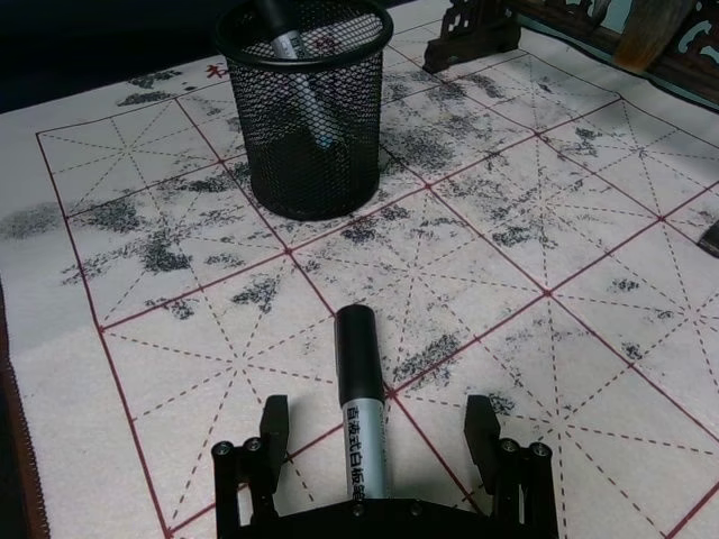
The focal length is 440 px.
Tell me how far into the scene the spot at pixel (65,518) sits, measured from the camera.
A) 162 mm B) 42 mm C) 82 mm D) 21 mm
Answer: A
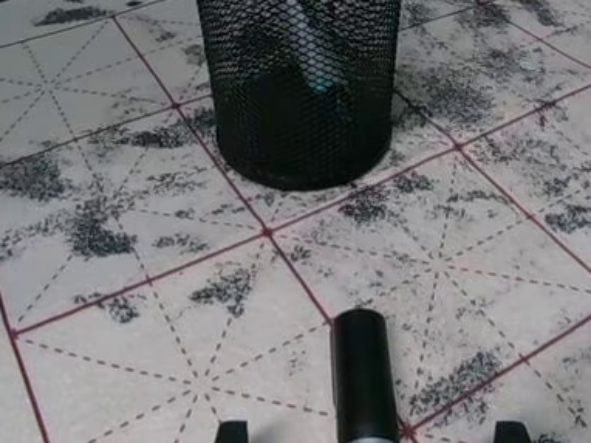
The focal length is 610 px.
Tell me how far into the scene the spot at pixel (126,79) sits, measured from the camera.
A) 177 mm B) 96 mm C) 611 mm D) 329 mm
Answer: D
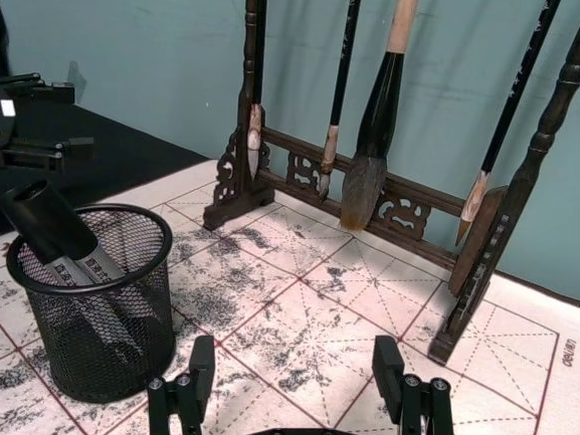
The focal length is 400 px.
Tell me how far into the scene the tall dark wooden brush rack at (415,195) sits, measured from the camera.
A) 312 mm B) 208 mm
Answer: A
